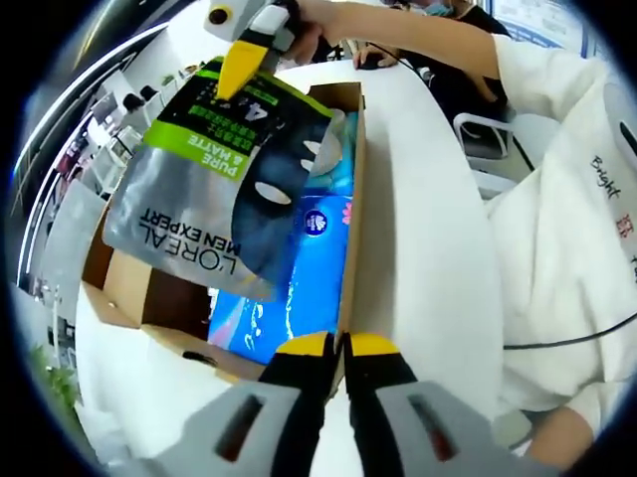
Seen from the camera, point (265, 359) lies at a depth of 0.12 m.
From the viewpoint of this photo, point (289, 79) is 0.45 m away.
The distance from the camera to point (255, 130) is 0.11 m.
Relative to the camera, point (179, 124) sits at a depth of 0.08 m.
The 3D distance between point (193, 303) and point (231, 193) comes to 0.13 m.
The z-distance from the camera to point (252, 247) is 0.12 m.
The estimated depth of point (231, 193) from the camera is 0.11 m.
